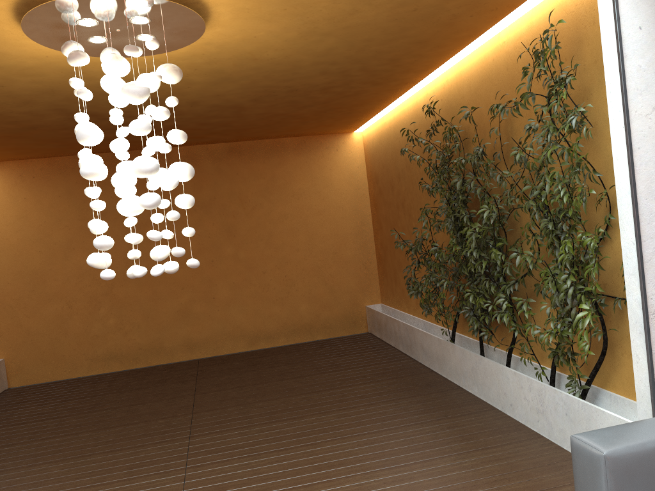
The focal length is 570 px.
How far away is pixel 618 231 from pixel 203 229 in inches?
229

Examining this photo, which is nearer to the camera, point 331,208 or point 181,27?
point 181,27

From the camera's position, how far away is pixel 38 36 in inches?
128

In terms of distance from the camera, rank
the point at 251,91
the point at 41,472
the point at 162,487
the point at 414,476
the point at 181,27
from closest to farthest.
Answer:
1. the point at 181,27
2. the point at 414,476
3. the point at 162,487
4. the point at 41,472
5. the point at 251,91

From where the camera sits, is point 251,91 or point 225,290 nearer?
point 251,91

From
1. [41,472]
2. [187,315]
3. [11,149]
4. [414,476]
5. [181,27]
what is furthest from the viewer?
[187,315]

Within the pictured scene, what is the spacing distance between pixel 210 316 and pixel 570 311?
18.1 ft

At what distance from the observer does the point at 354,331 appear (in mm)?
8487

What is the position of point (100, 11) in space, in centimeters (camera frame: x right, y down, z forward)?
(-121, -124, 302)

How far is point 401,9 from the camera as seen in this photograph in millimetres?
3688

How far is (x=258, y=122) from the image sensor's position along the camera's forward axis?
6868mm

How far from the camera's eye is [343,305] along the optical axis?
8.45m

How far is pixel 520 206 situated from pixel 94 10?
9.75ft

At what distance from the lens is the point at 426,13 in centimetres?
380

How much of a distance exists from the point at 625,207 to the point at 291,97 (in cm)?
366

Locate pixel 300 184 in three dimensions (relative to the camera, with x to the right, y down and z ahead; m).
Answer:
(-0.40, -0.89, 8.30)

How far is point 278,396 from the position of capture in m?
5.72

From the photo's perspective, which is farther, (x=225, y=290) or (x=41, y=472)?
(x=225, y=290)

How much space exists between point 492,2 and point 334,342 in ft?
17.4

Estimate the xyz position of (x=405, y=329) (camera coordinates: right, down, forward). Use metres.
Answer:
(0.93, 1.01, 6.78)

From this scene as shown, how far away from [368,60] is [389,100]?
1729 millimetres

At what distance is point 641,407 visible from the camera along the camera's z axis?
9.86ft

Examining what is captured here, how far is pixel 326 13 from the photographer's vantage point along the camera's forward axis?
142 inches
